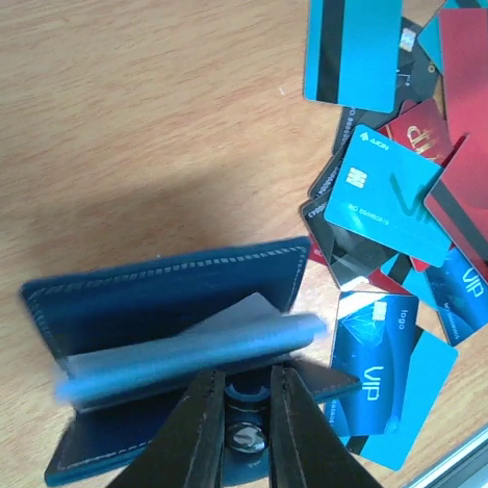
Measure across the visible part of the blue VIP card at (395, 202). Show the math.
True span ≈ 5.4 cm
Opposite edges: (379, 242), (416, 153)
Span in the image = √((416 − 379)² + (242 − 153)²) = 96 px
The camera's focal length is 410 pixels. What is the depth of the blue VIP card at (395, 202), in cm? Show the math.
Depth = focal length × true span / span in the image = 410 × 5.4 / 96 = 23.1 cm
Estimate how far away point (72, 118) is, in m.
0.172
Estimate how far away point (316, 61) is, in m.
0.205
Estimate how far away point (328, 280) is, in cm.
22.2
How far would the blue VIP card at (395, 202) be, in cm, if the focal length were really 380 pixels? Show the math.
Depth = focal length × true span / span in the image = 380 × 5.4 / 96 = 21.4 cm
